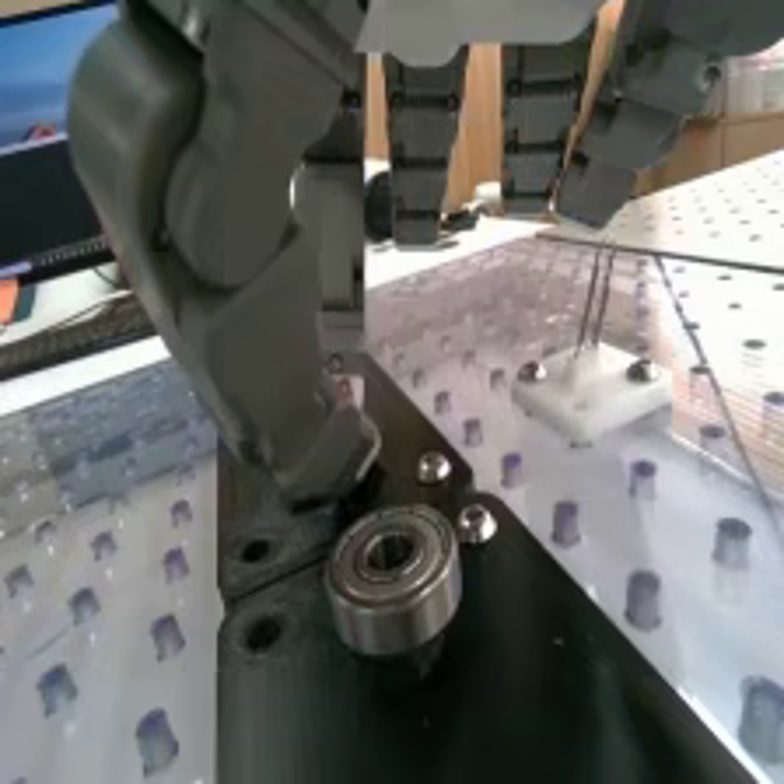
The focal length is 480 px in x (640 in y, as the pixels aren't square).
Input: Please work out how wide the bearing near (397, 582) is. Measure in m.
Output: 0.023 metres
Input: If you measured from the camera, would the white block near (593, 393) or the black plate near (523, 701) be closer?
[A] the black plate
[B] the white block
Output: [A]
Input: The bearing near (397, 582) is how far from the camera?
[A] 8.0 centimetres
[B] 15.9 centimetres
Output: [A]
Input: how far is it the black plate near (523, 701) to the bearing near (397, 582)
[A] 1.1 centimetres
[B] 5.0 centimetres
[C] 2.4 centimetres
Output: [C]
